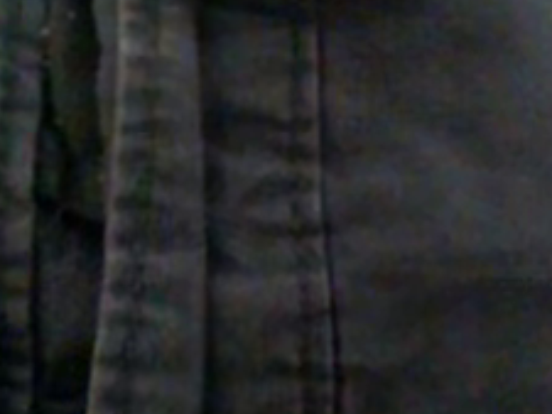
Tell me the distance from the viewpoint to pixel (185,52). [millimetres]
97 millimetres.
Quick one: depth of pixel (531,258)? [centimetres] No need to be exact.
10 centimetres.
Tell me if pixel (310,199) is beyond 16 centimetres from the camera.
No.
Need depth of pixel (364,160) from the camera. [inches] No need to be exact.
4 inches.
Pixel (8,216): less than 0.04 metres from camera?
No.
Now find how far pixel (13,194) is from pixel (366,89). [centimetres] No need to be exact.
4 centimetres.
